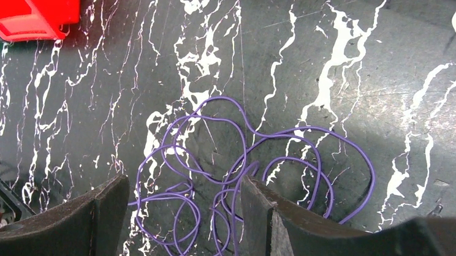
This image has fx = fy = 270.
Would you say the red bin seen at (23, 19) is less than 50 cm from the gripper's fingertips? Yes
